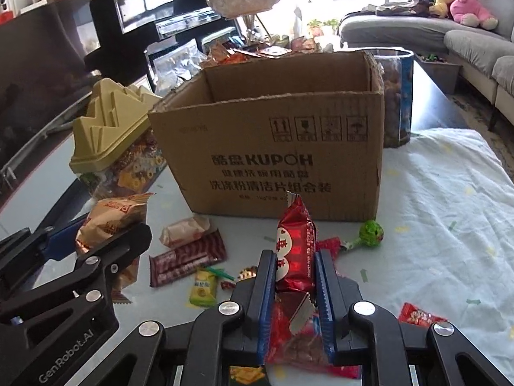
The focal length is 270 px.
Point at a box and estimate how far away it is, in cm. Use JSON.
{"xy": [244, 134], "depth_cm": 23.3}
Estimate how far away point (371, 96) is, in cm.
18.8
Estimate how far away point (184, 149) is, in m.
0.259
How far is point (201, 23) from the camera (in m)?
1.811
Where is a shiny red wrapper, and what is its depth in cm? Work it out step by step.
Pixel: (294, 231)
Endpoints: (276, 244), (314, 246)
Apparent size = √((314 - 276)² + (246 - 244)²) = 38 px
Physical size ≈ 1.8 cm
Distance = focal length × physical size / apparent size = 270 × 1.8 / 38 = 12.8 cm
